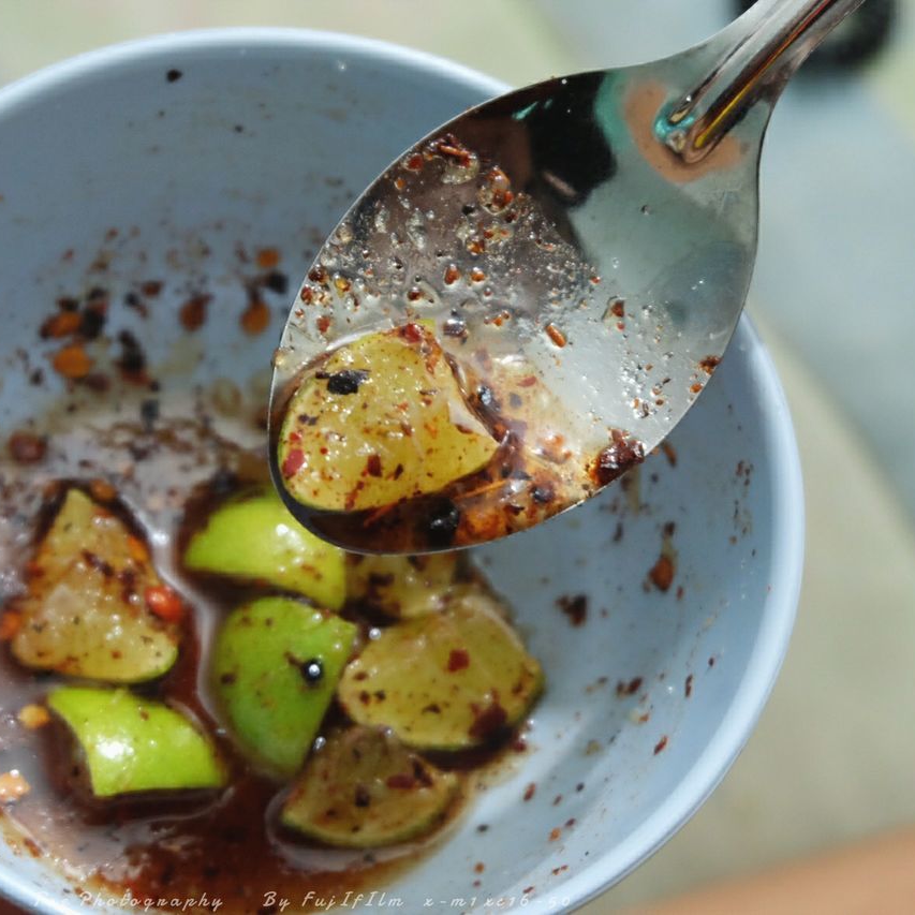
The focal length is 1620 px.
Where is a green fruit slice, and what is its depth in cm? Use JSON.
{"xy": [379, 426], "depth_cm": 16.5}
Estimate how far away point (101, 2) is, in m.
0.228
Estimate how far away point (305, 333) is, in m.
0.166
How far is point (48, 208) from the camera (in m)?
0.180
